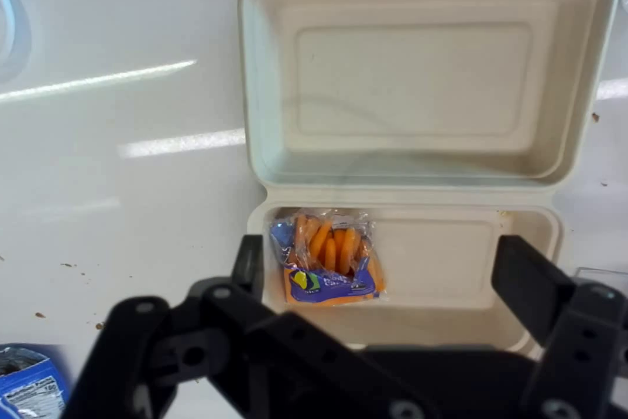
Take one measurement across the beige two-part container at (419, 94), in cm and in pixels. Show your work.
Physical size ≈ 21.6 cm
Edge pixels: (257, 175), (566, 175)
Size in pixels = 566 - 257 = 309 px
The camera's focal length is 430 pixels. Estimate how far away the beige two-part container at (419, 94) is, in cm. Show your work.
Distance = focal length × physical size / size in pixels = 430 × 21.6 / 309 = 30.1 cm
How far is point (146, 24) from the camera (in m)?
0.317
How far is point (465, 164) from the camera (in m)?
0.319
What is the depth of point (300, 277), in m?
0.364
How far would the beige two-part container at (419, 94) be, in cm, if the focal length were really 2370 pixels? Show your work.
Distance = focal length × physical size / size in pixels = 2370 × 21.6 / 309 = 165.7 cm
